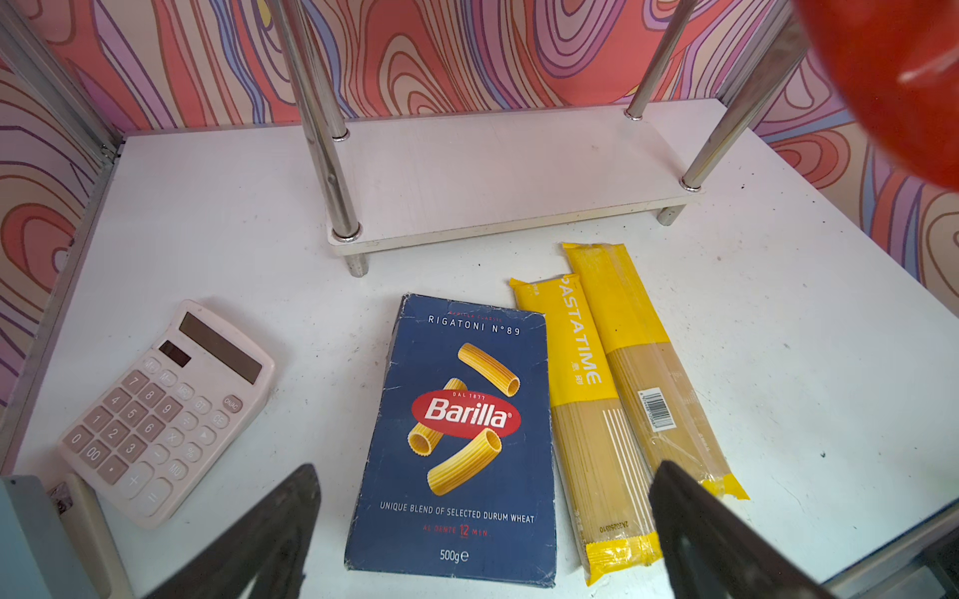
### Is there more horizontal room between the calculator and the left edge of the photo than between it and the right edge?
no

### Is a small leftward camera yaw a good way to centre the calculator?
yes

